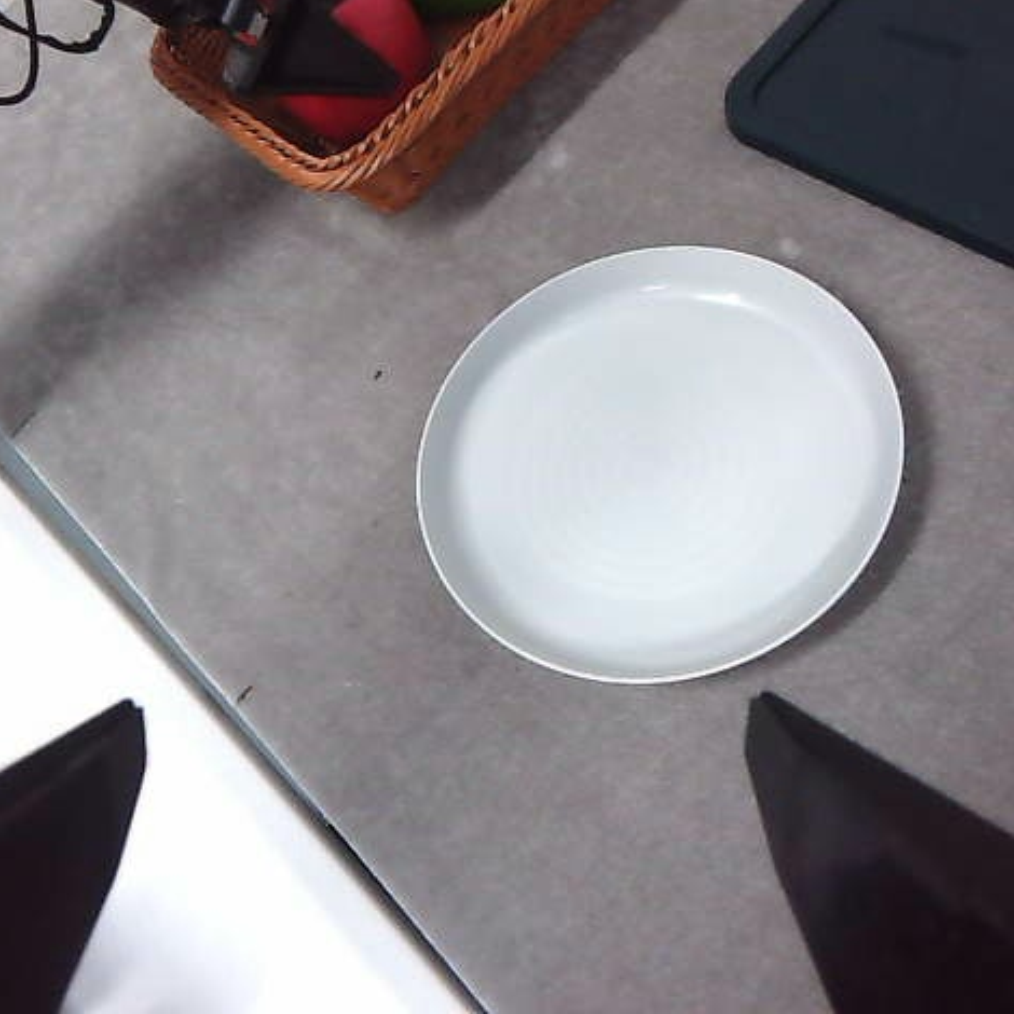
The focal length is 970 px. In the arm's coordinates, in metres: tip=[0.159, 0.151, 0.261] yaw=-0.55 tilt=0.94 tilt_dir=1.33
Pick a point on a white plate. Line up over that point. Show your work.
White plate: at (661, 451)
Going straight down, the gripper lands at: (725, 916)
Gap right in the picture ≈ -0.001 m
Gap up in the picture ≈ 0.170 m
Picture right, in the arm's axes = (cos(yaw), sin(yaw)) = (cos(-0.55), sin(-0.55)) = (0.853, -0.523)
Picture up, in the arm's axes = (-sin(yaw), cos(yaw)) = (0.523, 0.853)
Move = gap right * picture right + gap up * picture up = -0.001 * (0.853, -0.523) + 0.170 * (0.523, 0.853) = (0.088, 0.146) m
Target = tip + move = (0.159, 0.151) + (0.088, 0.146) = (0.247, 0.297) m
Distance to move = sqrt(0.088^2 + 0.146^2) = 0.170 m
Already lined up (within 0.02 m)? 0.170 >= 0.02, so no
